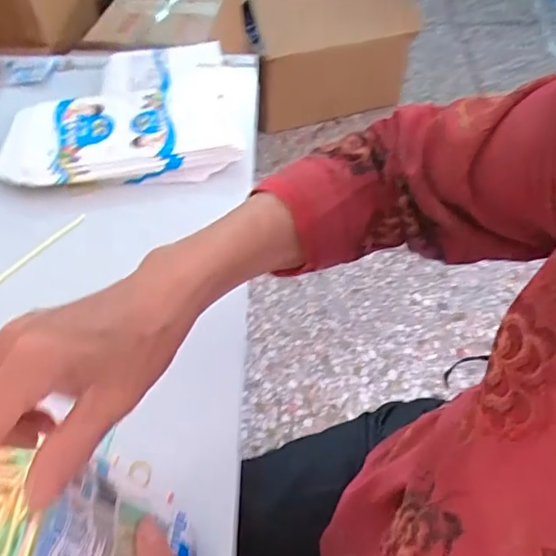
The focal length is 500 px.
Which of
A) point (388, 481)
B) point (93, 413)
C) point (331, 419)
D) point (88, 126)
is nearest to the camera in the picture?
point (93, 413)

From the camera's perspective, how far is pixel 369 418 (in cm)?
57.3

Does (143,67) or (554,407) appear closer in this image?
(554,407)

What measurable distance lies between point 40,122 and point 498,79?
2005 millimetres

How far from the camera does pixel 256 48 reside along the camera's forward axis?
1.640 metres

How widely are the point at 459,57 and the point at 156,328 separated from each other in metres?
2.348

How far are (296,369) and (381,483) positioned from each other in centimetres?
74.4

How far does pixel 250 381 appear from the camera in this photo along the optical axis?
3.844 feet

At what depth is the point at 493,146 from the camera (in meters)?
0.285

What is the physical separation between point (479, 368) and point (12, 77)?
3.637 feet

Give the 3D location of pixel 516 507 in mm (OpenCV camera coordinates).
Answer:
(127, 122, 270)

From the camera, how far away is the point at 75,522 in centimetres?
22.7

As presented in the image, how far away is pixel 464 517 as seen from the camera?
318 mm

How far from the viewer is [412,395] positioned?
115.4 cm

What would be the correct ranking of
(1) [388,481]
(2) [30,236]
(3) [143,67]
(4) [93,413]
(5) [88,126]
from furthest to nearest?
1. (3) [143,67]
2. (5) [88,126]
3. (2) [30,236]
4. (1) [388,481]
5. (4) [93,413]

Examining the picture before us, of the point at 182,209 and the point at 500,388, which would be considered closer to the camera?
the point at 500,388

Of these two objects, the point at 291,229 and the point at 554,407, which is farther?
the point at 291,229

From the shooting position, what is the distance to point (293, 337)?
1257 mm

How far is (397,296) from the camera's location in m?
1.317

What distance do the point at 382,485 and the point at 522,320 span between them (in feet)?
0.819

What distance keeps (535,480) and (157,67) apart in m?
0.721

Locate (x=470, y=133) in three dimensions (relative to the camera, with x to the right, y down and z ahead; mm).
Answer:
(109, -82, 295)

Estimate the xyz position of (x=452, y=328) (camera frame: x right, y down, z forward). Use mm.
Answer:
(437, 129, 1278)
